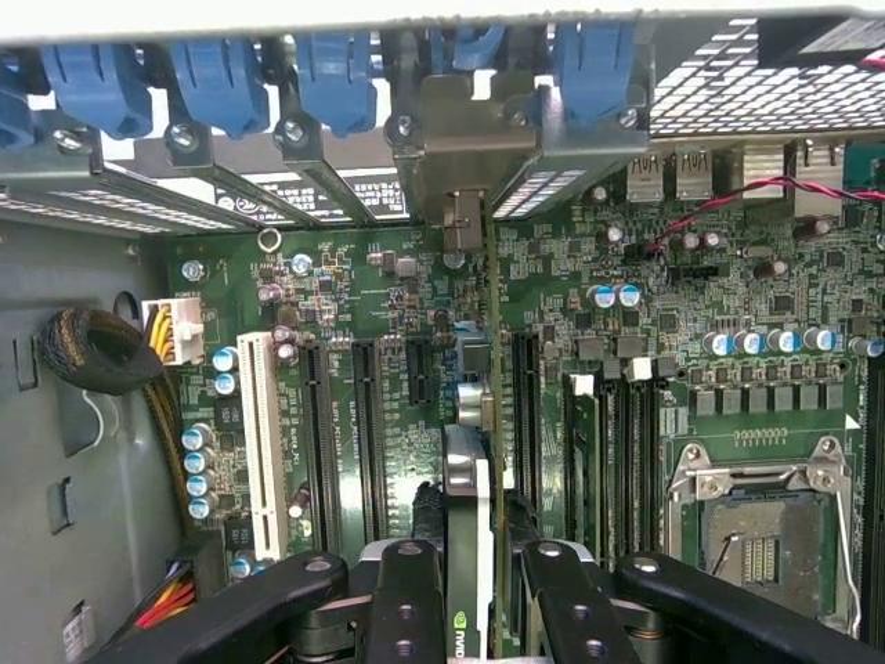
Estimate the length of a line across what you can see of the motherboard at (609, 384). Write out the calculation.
True size ≈ 26.4 cm
Edges: (207, 348), (866, 407)
Apparent size = √((866 - 207)² + (407 - 348)²) = 662 px
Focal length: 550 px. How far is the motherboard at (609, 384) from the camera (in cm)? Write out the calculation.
Depth = focal length · true size / apparent size = 550 · 26.4 / 662 = 21.9 cm
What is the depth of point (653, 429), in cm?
21.6
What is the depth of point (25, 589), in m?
0.141
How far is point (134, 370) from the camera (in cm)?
16.2
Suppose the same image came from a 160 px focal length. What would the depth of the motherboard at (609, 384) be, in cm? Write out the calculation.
Depth = focal length · true size / apparent size = 160 · 26.4 / 662 = 6.4 cm
